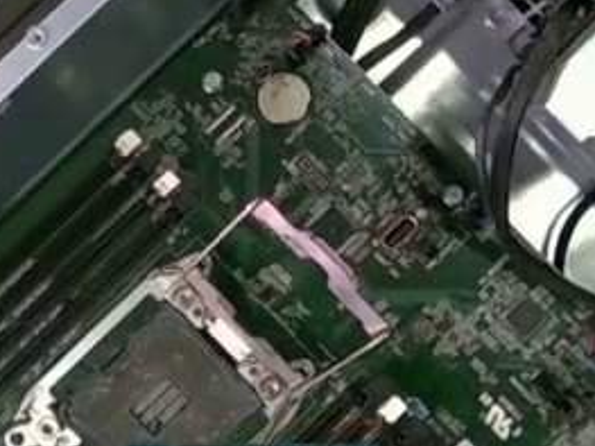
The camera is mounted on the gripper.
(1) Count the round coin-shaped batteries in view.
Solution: There is one round coin-shaped battery.
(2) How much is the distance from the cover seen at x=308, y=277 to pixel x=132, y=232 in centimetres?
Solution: 6.9 cm.
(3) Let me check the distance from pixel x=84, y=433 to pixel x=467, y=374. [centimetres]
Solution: 14.5 cm.
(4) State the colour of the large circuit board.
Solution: The circuit board is green.
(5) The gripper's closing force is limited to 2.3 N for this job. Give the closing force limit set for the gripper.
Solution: The gripper's closing force limit is 2.3 N.
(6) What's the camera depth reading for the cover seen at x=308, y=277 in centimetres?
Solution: 34.2 cm.
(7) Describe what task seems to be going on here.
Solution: Someone or something seems to be working on the processor socket of a computer motherboard, with its metal frame raised open.
